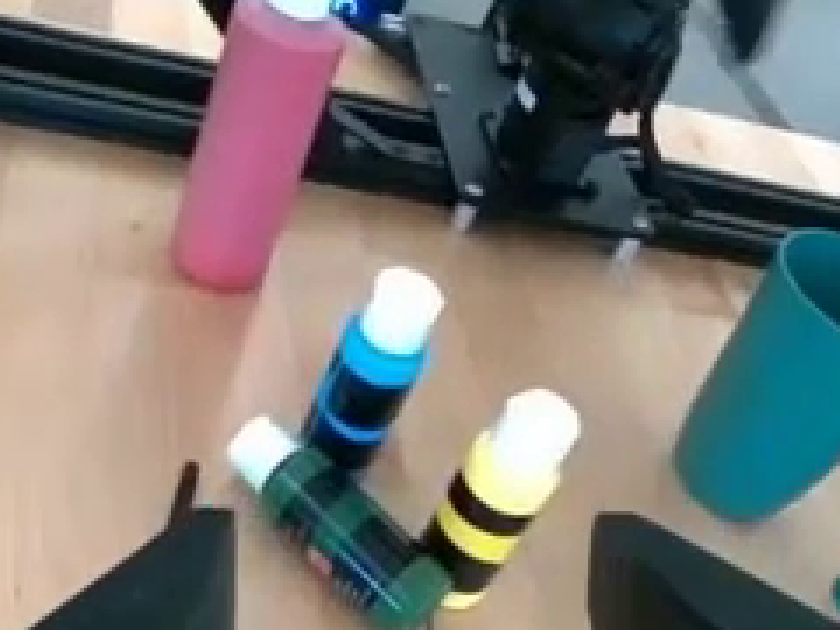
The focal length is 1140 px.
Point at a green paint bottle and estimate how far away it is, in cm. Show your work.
Pixel: (390, 582)
Edges: (240, 431), (428, 619)
Size in the image = √((428 - 240)² + (619 - 431)²) = 266 px
Actual size ≈ 10.3 cm
Depth = focal length × actual size / size in the image = 1140 × 10.3 / 266 = 44.1 cm
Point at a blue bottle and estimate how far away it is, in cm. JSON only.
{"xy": [376, 362], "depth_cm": 43.5}
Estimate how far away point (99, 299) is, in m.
0.521
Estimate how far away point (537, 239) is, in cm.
66.8
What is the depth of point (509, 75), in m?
0.743
